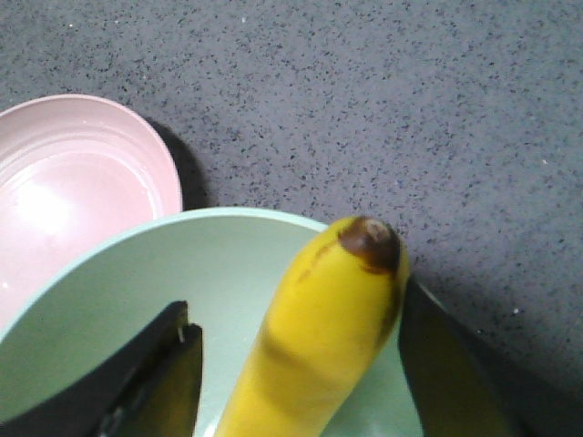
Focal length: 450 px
- Figure out whether pixel <164, 173> or pixel <102, 36> is nearer the camera.
- Pixel <164, 173>.
- What margin of depth does pixel <262, 223> have over pixel <270, 409> (cm)?
- 2.6 centimetres.
- Report the point-to-point distance between pixel <416, 423> and pixel <262, 223>. Answer in cm.
- 10.0 centimetres.
- Out of pixel <255, 52> and pixel <416, 423>, which is closer in?
- Pixel <416, 423>.
- Compute the norm of the vector from pixel <290, 360> to pixel <164, 173>. Answer in cm.
- 17.0 centimetres.
- What's the depth to pixel <290, 360> (cm)?
- 12.7 centimetres.
